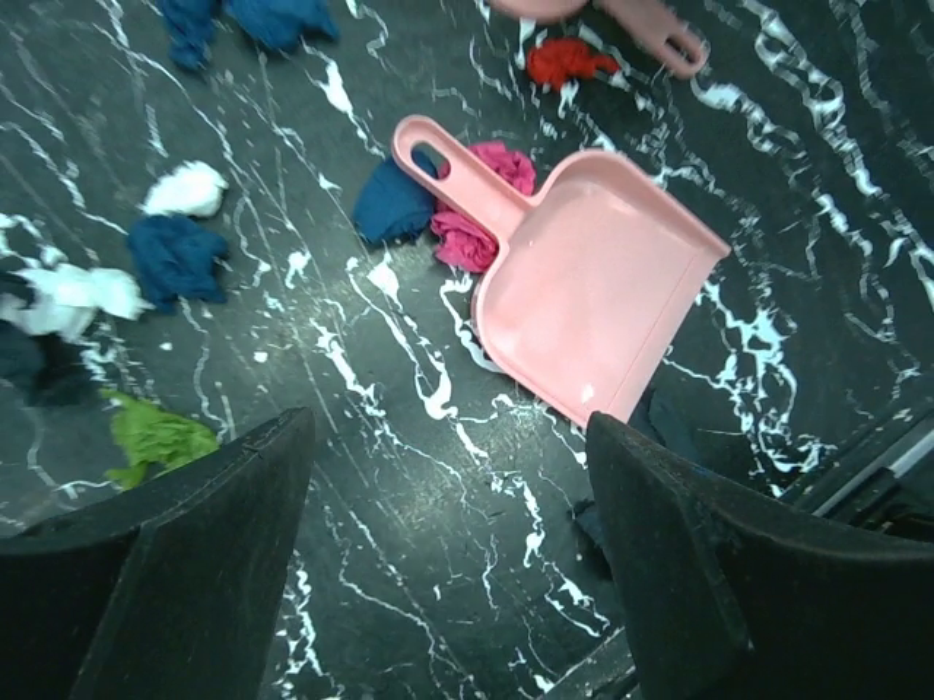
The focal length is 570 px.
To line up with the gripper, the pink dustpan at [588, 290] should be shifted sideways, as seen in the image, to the left.
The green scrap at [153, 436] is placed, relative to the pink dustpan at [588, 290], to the left in this shot.
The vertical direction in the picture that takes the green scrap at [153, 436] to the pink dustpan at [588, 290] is up.
